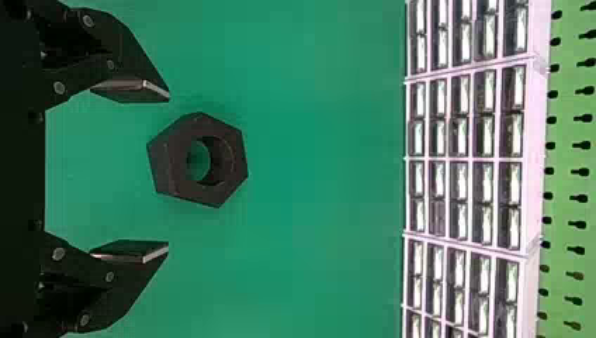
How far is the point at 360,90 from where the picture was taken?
about 0.549 m
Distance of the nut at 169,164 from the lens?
about 0.274 m
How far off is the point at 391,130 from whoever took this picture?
about 0.624 m
